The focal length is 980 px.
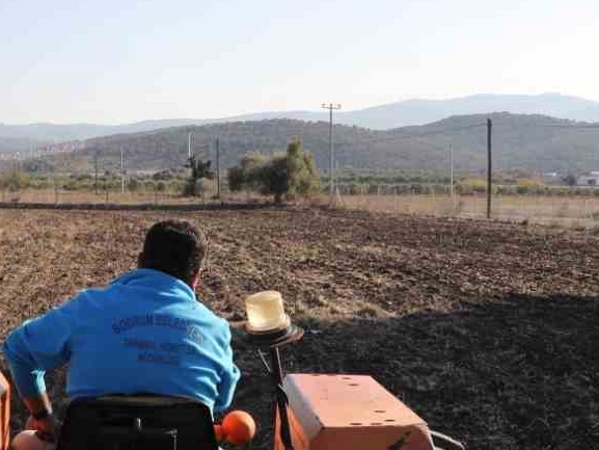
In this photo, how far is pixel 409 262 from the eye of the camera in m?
19.6

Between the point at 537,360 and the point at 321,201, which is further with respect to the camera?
the point at 321,201

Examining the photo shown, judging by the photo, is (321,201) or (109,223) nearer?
(109,223)

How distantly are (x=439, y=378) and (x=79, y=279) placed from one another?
27.6 feet

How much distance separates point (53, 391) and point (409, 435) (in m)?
6.15

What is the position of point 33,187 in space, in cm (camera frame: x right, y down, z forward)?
(-2008, -289, 7235)

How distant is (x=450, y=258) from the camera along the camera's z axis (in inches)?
811

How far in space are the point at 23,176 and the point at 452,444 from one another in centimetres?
6576

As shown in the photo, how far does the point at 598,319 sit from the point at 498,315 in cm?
110

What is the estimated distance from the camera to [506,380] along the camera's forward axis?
29.2ft

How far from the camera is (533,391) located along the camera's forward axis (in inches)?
336

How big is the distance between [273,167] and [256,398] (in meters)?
46.2

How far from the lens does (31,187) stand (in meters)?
71.3

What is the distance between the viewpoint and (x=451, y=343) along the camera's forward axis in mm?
10579

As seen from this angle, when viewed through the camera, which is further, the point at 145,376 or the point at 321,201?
the point at 321,201

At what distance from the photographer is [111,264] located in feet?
60.4

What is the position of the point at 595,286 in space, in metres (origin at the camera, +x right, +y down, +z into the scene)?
(4.32, 0.94, 15.68)

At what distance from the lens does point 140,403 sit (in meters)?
2.25

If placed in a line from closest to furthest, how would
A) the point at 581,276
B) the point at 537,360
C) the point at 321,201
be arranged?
the point at 537,360
the point at 581,276
the point at 321,201

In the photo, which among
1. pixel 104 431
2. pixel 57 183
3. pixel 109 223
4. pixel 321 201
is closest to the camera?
pixel 104 431

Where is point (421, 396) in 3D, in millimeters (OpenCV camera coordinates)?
(974, 1413, 8296)

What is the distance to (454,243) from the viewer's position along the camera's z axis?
2475 centimetres

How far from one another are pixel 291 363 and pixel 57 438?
737 cm
